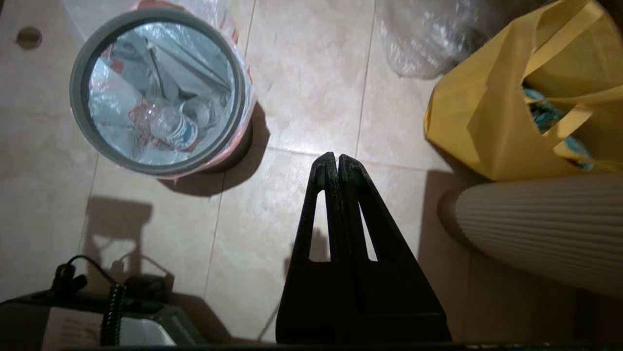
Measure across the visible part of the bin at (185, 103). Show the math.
Actual size ≈ 27.9 cm
Edges: (79, 51), (244, 133)
Size in pixels = sqrt((244 - 79)^2 + (133 - 51)^2) = 184 px
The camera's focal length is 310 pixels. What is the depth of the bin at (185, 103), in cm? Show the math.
Distance = focal length * actual size / size in pixels = 310 * 27.9 / 184 = 47.0 cm
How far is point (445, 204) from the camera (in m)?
0.722
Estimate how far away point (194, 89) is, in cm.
61.4
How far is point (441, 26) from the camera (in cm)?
67.4
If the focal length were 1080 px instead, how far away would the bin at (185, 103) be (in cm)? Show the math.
Distance = focal length * actual size / size in pixels = 1080 * 27.9 / 184 = 163.8 cm
